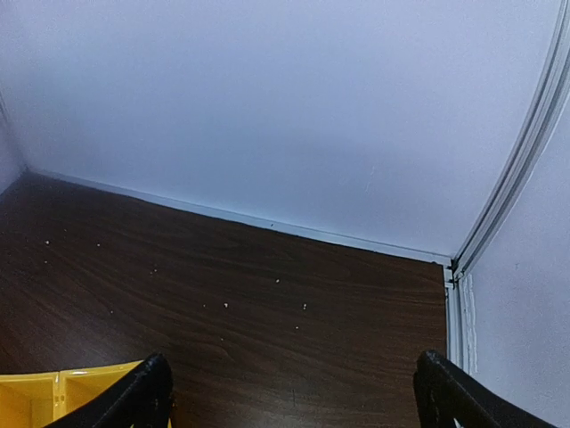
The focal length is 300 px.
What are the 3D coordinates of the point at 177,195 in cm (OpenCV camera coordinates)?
(-22.7, -3.3, 58.6)

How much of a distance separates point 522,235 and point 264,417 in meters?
0.41

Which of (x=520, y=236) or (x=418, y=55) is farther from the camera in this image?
(x=520, y=236)

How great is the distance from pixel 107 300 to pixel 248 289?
229mm

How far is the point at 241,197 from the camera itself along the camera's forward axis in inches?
21.32

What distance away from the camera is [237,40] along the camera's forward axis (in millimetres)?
355

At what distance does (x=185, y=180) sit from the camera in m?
0.55

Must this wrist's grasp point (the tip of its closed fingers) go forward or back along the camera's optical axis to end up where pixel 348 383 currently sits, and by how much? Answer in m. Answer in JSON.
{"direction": "forward", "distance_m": 0.242}

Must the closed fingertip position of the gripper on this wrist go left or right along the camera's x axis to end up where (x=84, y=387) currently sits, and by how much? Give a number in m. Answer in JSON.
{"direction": "left", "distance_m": 0.238}

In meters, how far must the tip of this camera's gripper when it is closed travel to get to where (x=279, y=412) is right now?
0.28

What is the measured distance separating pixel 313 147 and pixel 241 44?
18.1cm

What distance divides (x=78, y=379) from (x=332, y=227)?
0.45 m

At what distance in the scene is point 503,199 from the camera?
37.5 centimetres

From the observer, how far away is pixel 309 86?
37.7 cm

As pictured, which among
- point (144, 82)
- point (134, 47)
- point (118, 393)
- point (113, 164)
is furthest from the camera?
point (113, 164)

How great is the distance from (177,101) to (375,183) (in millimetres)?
338

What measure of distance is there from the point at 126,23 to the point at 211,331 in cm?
48.4

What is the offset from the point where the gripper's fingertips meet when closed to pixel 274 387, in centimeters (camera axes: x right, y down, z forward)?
(-2.0, 16.2, 23.9)

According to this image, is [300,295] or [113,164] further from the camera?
[113,164]

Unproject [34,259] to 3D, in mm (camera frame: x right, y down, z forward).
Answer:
(-506, 93, 446)

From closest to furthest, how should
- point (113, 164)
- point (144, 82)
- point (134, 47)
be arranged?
1. point (134, 47)
2. point (144, 82)
3. point (113, 164)

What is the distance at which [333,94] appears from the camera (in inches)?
14.78

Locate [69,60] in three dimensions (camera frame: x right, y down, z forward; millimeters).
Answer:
(-425, -294, 426)

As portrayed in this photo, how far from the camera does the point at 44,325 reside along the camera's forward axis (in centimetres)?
35.3

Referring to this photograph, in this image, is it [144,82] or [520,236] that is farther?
[144,82]

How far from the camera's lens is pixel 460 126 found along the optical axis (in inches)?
13.72

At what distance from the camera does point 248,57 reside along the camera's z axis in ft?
1.21
